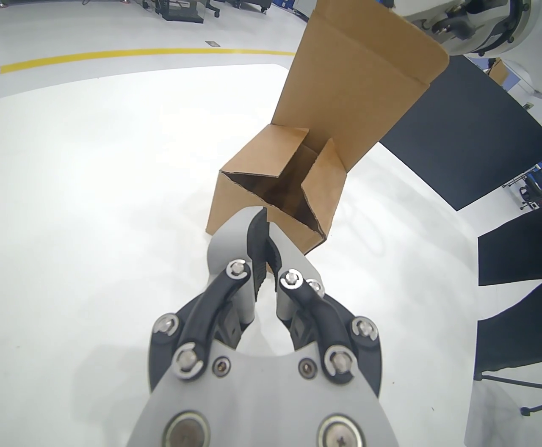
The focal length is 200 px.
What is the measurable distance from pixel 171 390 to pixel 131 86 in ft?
1.154

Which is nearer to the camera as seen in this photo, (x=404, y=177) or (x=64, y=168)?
(x=64, y=168)

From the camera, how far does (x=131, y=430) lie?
4.23 inches

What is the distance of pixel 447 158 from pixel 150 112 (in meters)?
1.061

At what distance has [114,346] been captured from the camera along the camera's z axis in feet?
0.413

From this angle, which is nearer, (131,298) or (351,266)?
(131,298)

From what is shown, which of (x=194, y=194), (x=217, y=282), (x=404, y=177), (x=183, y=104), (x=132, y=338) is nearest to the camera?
(x=217, y=282)

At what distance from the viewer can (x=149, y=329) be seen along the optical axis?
0.138 meters

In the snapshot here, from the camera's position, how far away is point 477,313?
0.268m

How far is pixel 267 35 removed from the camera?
9.385 feet

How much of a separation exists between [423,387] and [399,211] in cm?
24.0

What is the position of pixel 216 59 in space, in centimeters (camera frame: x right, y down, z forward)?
(-46.2, -159.5, 187.1)

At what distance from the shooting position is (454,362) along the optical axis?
211 mm

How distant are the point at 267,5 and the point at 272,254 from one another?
5278 mm

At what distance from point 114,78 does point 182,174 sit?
0.195m

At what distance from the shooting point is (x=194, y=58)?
68.55 inches

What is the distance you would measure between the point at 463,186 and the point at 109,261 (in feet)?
3.848

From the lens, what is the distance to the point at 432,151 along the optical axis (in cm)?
81.5

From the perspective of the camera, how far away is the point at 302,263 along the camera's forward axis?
9.8 centimetres

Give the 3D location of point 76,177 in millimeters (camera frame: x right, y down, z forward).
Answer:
(-170, -44, 174)

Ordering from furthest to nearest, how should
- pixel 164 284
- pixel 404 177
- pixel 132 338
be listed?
pixel 404 177, pixel 164 284, pixel 132 338

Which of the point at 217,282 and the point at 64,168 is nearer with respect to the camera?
the point at 217,282

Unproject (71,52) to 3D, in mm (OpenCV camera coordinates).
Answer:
(-1330, -1198, 1231)
